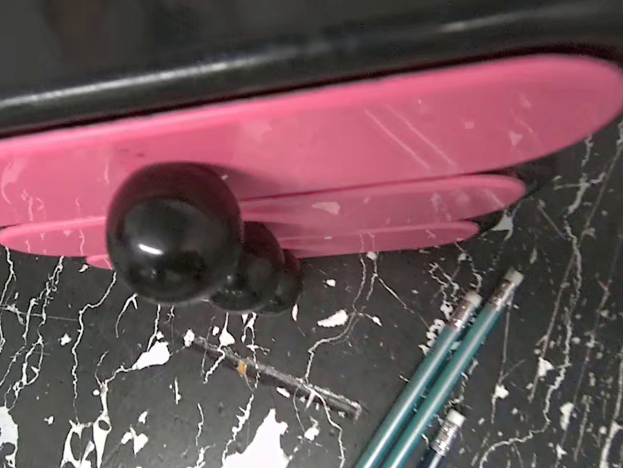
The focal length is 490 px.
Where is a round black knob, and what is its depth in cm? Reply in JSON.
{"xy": [172, 212], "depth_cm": 9.7}
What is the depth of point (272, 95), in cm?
8.2
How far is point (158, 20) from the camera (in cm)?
8.1
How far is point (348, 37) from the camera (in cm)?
7.4
